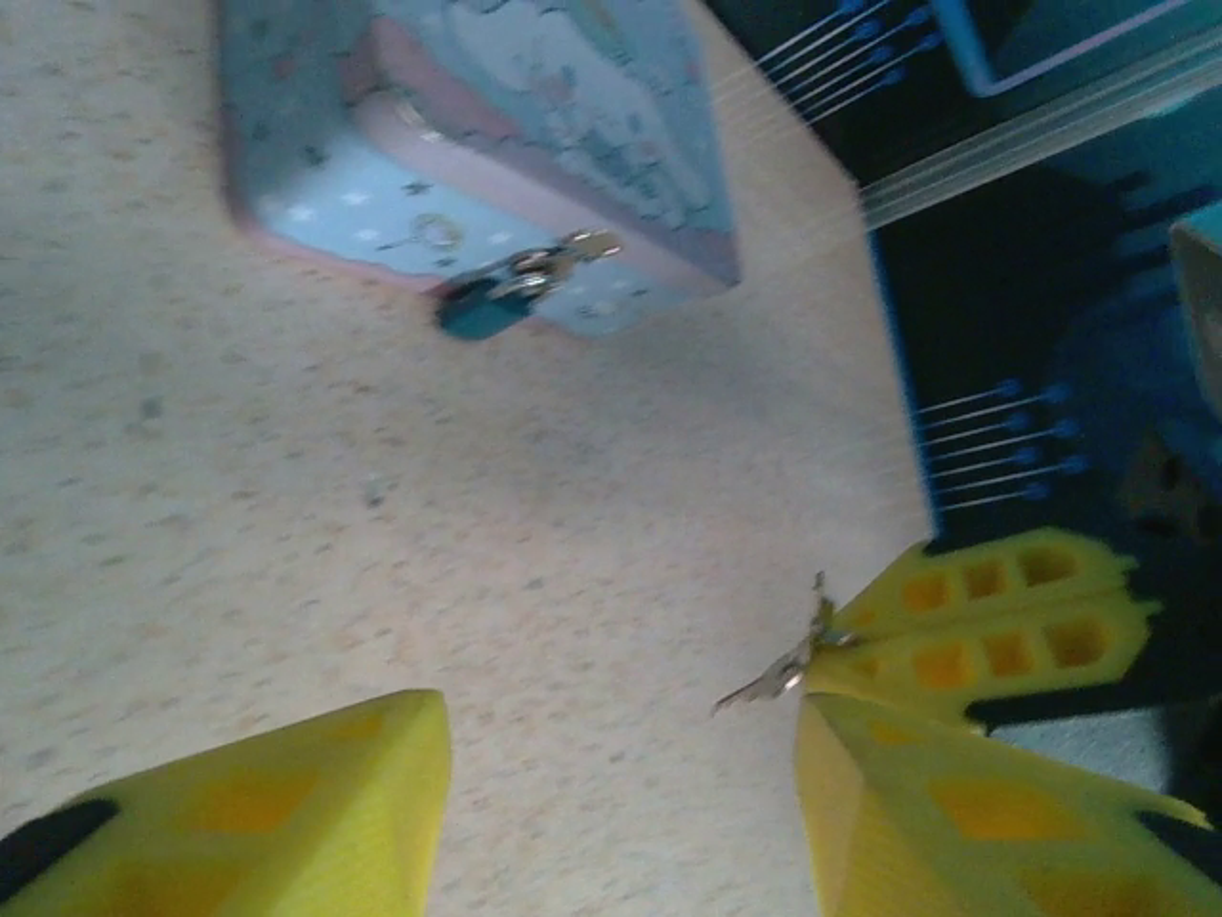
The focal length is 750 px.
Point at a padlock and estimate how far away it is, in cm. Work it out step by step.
Pixel: (487, 302)
Endpoints: (436, 321), (618, 248)
Apparent size = √((618 − 436)² + (321 − 248)²) = 196 px
Real size ≈ 6.9 cm
Depth = focal length × real size / apparent size = 750 × 6.9 / 196 = 26.4 cm
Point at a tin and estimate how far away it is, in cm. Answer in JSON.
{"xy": [554, 115], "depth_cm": 21.4}
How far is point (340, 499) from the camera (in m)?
0.213
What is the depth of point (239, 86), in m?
0.204
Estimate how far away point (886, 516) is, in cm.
62.2
